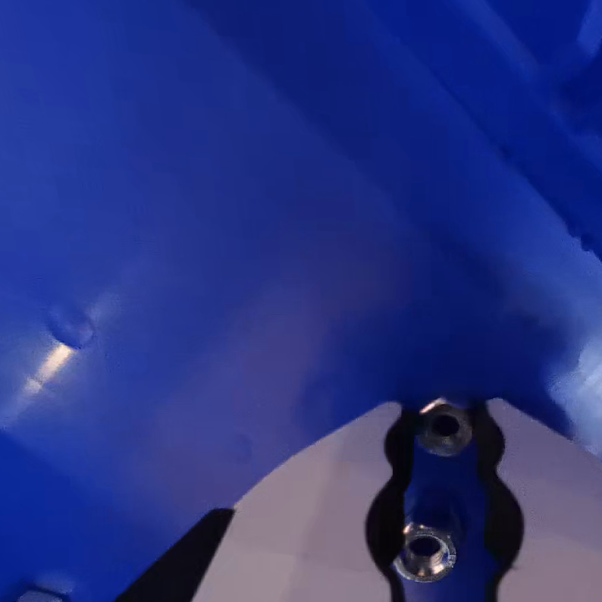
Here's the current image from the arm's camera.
Estimate the distance from the camera to pixel (x=301, y=259). [meters] Tell me briefly.
The range from the camera to pixel (x=301, y=259) is 0.142 meters.

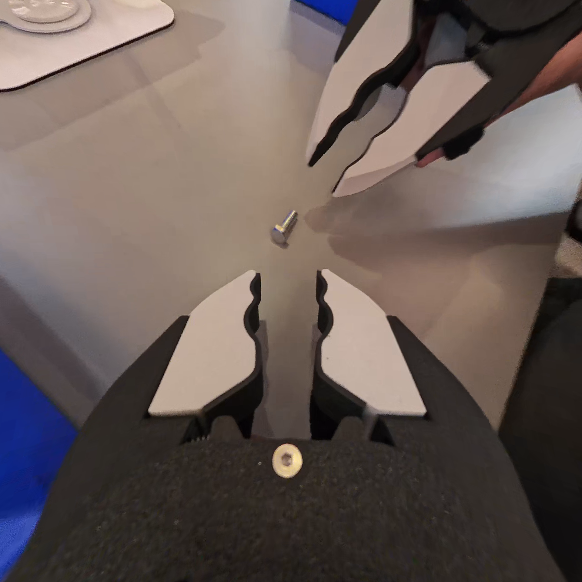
Estimate the distance from the camera to pixel (x=201, y=399). [meters] Tell me briefly.
The range from the camera to pixel (x=201, y=399) is 0.064 meters.

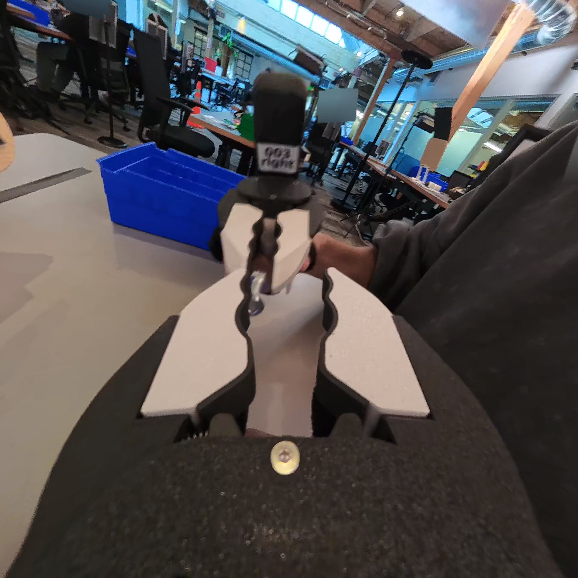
Estimate the distance from the camera to pixel (x=567, y=111). [meters] Tell me briefly.
The range from the camera to pixel (x=567, y=111) is 3.183 meters.

